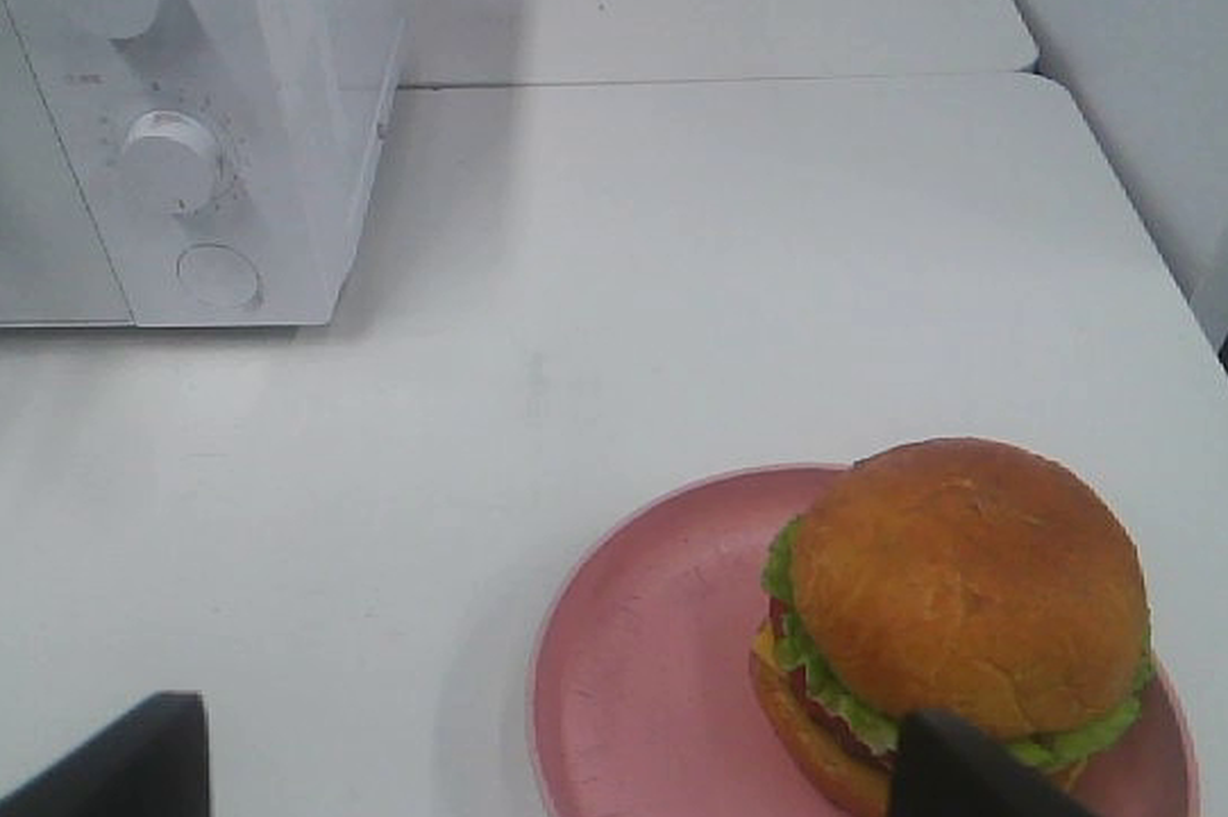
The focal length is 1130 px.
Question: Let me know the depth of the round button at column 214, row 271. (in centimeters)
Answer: Estimated at 50.5 centimeters.

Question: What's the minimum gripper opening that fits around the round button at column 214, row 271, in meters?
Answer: Somewhere near 0.035 meters.

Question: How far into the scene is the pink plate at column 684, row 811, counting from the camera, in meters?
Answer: It's roughly 0.367 meters from the lens.

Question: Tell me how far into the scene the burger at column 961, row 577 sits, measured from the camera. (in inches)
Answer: 12.3 inches.

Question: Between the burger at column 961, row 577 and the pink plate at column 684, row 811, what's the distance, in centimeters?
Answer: Roughly 12.0 centimeters.

